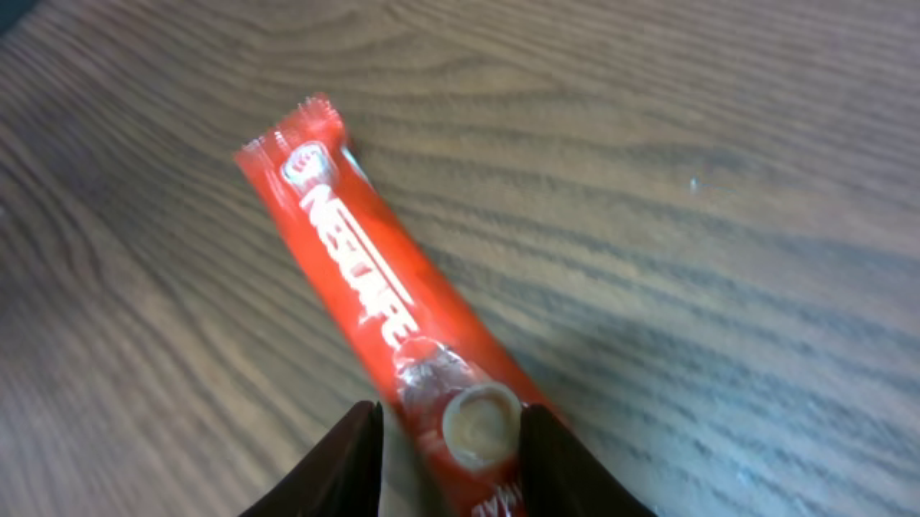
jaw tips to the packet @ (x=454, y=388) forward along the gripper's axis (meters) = 0.008
